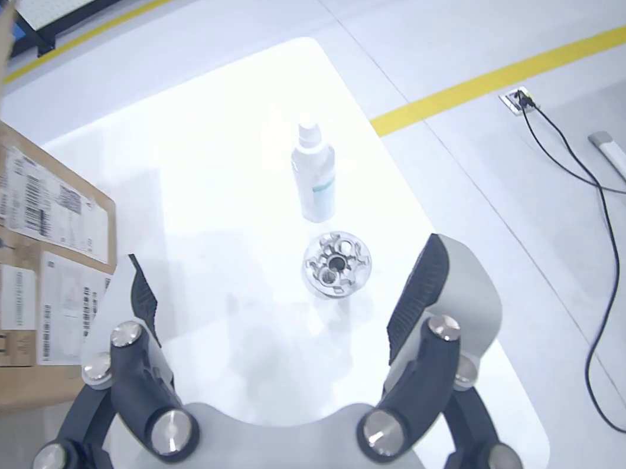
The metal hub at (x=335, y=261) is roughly 5.7 centimeters across.
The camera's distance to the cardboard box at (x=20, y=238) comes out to 22.6 centimeters.
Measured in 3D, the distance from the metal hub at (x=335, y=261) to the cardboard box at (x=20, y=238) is 26.2 centimeters.
